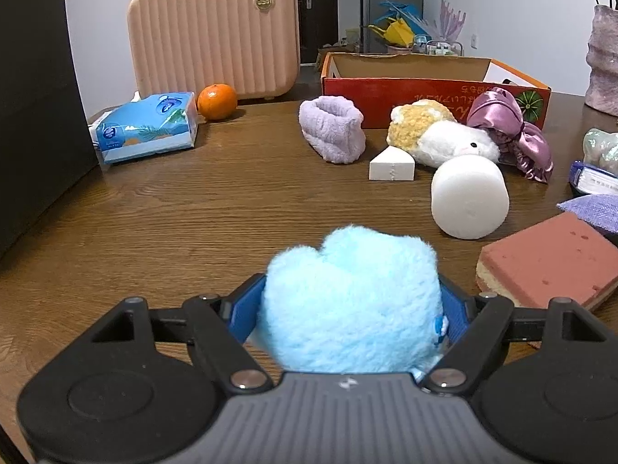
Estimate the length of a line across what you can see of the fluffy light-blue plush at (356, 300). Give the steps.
Actual span ≈ 6.8 cm
Opposite edges: (262, 295), (442, 305)
Apparent span = √((442 − 262)² + (305 − 295)²) = 180 px
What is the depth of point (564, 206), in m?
0.248
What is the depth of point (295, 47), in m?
0.538
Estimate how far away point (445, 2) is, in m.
2.171
